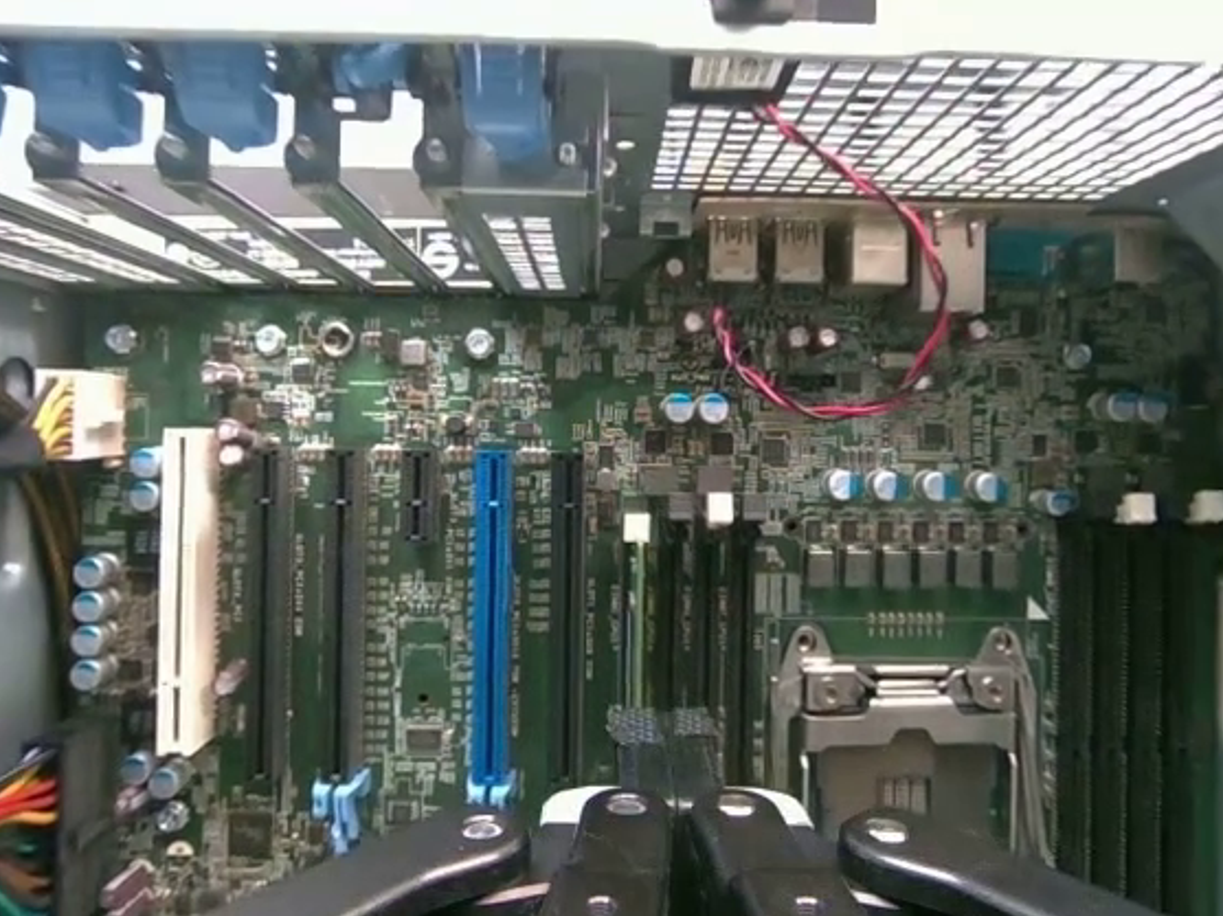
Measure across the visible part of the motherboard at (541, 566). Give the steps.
Actual size ≈ 31.6 cm
Edge pixels: (77, 569), (1210, 564)
Apparent size = √((1210 − 77)² + (569 − 564)²) = 1133 px
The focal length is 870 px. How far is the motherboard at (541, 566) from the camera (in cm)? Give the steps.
Depth = focal length × actual size ÷ apparent size = 870 × 31.6 ÷ 1133 = 24.3 cm
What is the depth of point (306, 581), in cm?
24.0
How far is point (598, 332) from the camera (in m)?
0.24
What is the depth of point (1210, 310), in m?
0.25
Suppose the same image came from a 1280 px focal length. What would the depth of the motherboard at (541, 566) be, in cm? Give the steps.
Depth = focal length × actual size ÷ apparent size = 1280 × 31.6 ÷ 1133 = 35.7 cm
